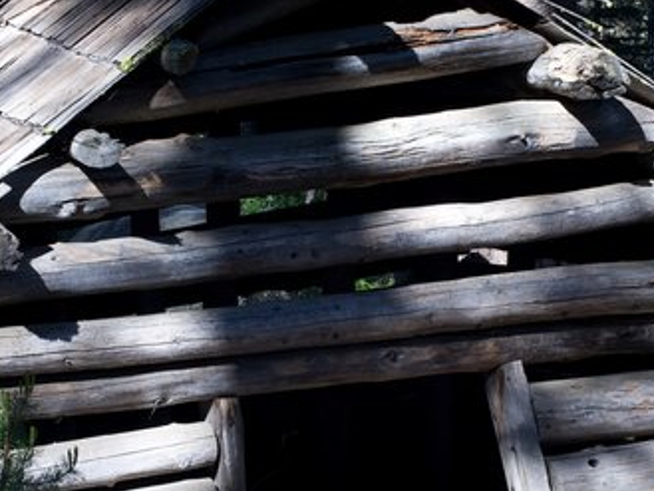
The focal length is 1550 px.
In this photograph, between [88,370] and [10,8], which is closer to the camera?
[88,370]

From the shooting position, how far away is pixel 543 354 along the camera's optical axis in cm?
816

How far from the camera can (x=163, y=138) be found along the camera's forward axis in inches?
324

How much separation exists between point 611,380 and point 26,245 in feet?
10.3

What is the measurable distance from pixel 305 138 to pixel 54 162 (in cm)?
129

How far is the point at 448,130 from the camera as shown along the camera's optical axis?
25.8ft

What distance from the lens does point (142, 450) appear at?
761 cm

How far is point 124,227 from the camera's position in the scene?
1097cm

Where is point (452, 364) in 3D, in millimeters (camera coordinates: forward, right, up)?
(8037, 650, -619)

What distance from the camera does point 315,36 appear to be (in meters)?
7.80

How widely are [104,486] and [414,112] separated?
2.96m

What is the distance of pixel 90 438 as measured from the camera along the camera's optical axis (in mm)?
7743

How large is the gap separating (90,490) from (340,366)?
1.39 metres

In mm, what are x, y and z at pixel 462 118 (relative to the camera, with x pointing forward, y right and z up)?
(7912, 687, 645)

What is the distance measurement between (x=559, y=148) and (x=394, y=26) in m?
1.05

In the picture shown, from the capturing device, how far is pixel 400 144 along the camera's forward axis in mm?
7822

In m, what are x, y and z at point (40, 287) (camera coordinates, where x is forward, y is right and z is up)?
(7.26, -1.34, -0.20)

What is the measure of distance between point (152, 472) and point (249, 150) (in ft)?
5.44

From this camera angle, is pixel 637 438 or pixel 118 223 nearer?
pixel 637 438

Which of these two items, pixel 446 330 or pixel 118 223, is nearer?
pixel 446 330

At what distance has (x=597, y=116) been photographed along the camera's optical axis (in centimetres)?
801
